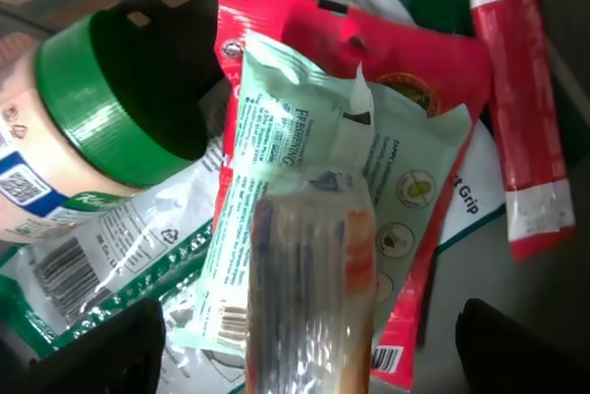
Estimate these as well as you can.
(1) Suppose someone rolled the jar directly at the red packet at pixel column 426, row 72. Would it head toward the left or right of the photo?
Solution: right
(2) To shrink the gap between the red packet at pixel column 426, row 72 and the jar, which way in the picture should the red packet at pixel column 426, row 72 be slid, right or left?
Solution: left
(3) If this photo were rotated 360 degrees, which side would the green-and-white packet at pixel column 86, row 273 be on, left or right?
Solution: left
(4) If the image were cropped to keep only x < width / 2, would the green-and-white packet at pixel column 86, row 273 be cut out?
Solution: no
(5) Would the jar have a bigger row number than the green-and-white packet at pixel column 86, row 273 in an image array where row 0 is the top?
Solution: no
